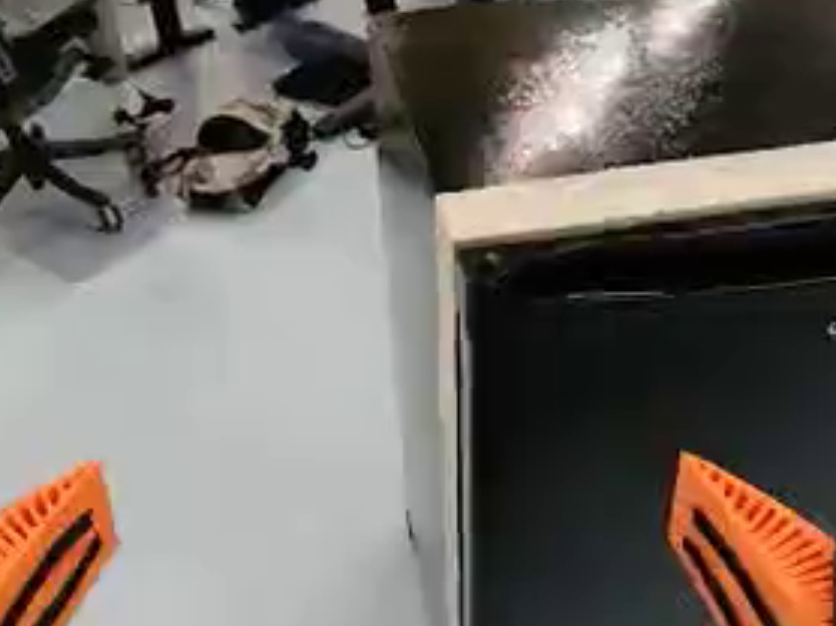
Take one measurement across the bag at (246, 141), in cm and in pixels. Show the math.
True size ≈ 30.7 cm
Opposite edges: (246, 100), (246, 209)
Size in the image = 209 - 100 = 109 px
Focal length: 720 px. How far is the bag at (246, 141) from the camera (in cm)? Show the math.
Depth = focal length · true size / size in the image = 720 · 30.7 / 109 = 202.8 cm
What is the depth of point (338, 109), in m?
2.354
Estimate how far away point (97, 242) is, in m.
1.885
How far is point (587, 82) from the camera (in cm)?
50.6
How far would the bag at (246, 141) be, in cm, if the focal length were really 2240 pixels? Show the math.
Depth = focal length · true size / size in the image = 2240 · 30.7 / 109 = 630.9 cm
